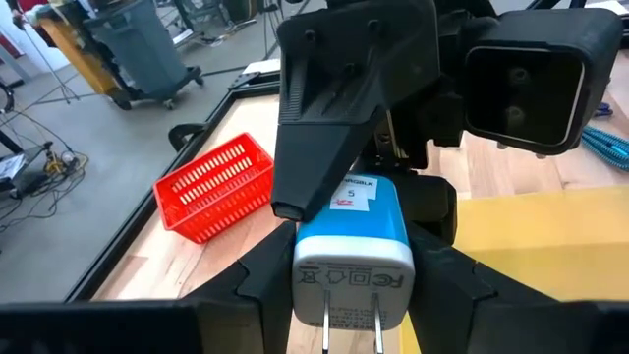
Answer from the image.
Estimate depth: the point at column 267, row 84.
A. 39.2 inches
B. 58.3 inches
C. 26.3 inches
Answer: C.
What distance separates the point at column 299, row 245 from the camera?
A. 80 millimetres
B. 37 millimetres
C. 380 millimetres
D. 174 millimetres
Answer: A.
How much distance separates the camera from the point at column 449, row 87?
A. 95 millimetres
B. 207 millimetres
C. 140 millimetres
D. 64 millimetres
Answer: C.
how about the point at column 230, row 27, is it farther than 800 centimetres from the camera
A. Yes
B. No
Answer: B.
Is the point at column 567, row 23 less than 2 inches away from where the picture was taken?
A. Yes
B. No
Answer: B.
